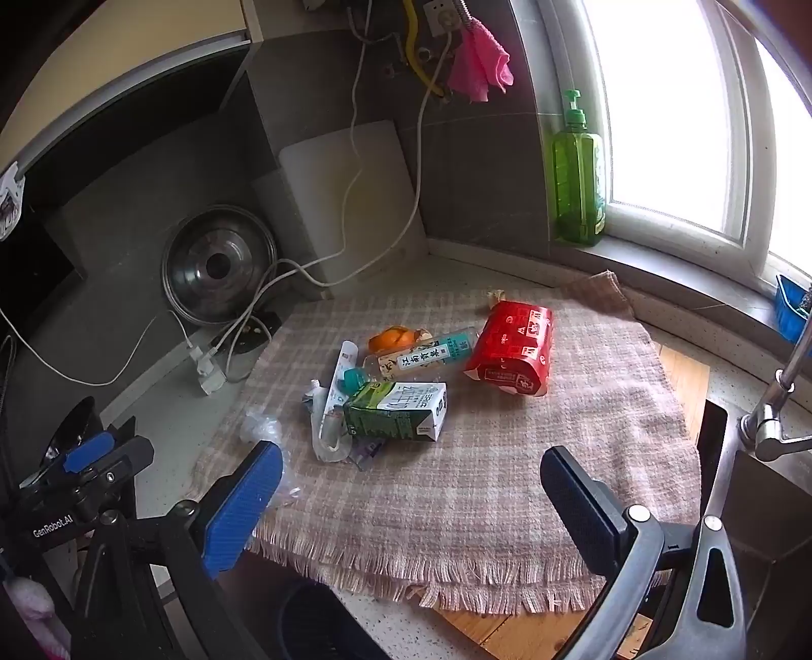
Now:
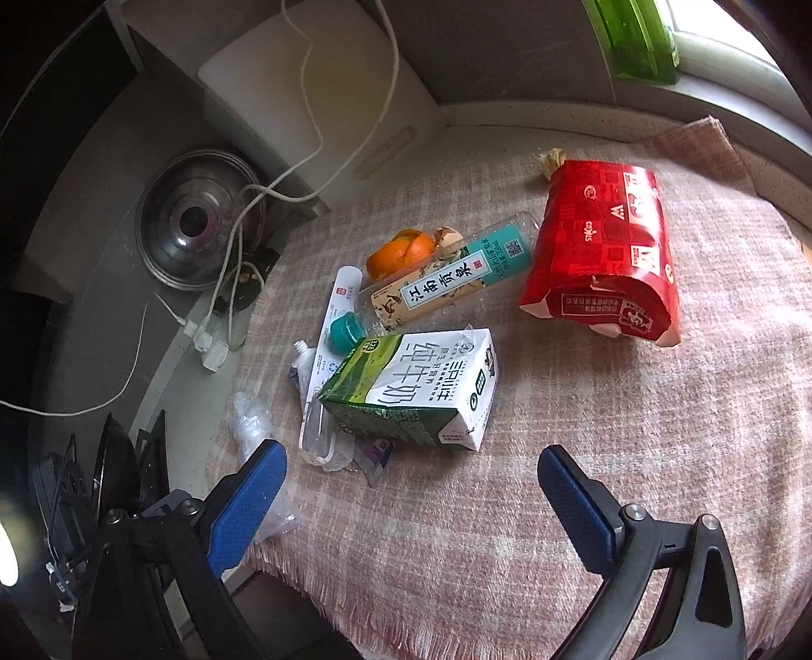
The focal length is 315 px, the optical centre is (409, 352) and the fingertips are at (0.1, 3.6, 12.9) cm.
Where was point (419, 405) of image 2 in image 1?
[410, 409]
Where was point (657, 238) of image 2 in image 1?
[540, 344]
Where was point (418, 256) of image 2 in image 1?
[406, 343]
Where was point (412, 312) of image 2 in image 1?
[402, 371]
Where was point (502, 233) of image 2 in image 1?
[457, 337]
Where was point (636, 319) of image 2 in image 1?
[525, 384]
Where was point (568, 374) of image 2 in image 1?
[486, 410]
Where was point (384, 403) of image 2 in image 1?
[389, 409]
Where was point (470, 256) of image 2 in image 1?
[439, 346]
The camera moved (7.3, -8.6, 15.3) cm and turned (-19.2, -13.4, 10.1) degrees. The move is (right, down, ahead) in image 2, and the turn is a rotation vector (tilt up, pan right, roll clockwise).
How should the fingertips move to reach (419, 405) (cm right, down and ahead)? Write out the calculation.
Same point in image 1: (410, 409)
Lens distortion: small
With the camera's turn undone = (410, 409) rotated by (19.2, 13.4, -10.1) degrees = (486, 295)
Parallax in y = 295 - 405 = -110 px
Pixels from centre = 295 - 352 = -57 px
Depth = (focal length · move down - pixels from centre · move ahead) / parallax = (315 · (-8.6) - (-57) · 15.3) / (-110) = (-2709 - (-872.1)) / (-110) = -1836.9 / (-110) = 16.7 cm
Right of the camera = (x - centre x) · depth / focal length = (419 - 409) · 16.7 / 315 = 0.5 cm
Down from the camera = (y - centre y) · depth / focal length = (405 - 352) · 16.7 / 315 = 2.8 cm
From the fingertips = (right, down, depth) - fingertips = (0.5, 2.8, 16.7) - (0.1, 3.6, 12.9) = (0.4, -0.8, 3.8) cm
Between the fingers? no
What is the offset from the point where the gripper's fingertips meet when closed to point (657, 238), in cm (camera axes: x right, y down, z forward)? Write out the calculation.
Same point in image 1: (540, 344)
Lens distortion: too large to triangulate
Depth ≈ 12.8 cm
Right of the camera ≈ 14.0 cm
Down from the camera ≈ -6.4 cm
From the fingertips = (right, down, depth) - fingertips = (14.0, -6.4, 12.8) - (0.1, 3.6, 12.9) = (13.9, -10.0, -0.1) cm
Between the fingers? no
